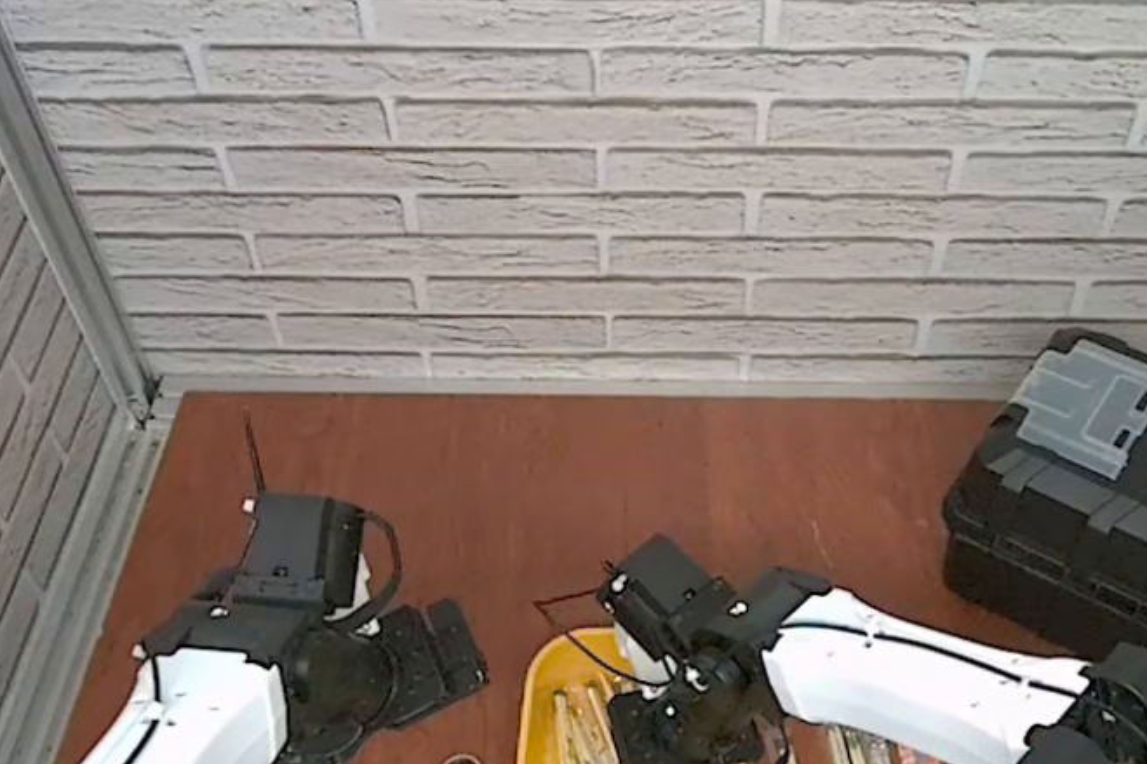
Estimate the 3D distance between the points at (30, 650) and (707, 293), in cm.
67.9
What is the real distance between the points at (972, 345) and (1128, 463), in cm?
32.3
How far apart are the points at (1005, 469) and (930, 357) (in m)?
0.315
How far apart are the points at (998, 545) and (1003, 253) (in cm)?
32.0
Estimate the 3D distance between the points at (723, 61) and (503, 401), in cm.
40.1
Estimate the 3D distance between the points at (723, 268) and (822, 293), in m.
0.099
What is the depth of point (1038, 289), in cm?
118.6
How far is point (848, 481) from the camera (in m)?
1.165
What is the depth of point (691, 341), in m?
1.233
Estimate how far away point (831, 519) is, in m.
1.141
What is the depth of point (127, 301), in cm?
118.5
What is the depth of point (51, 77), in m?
1.011
